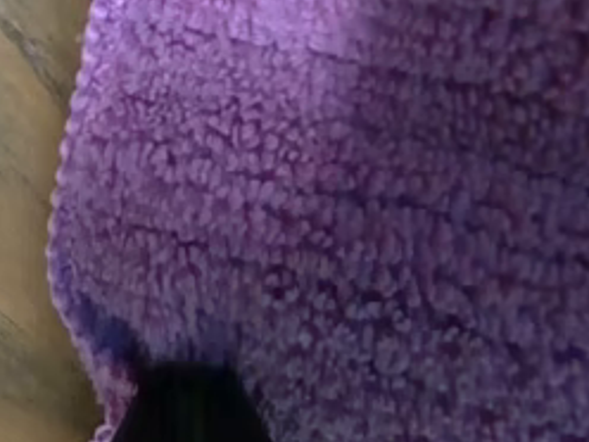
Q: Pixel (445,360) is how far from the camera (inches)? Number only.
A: 3.5
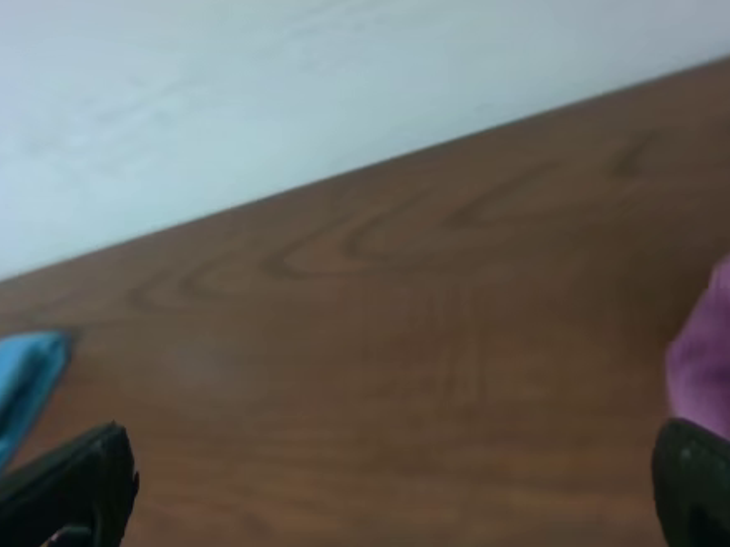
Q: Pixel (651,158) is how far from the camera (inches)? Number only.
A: 15.4
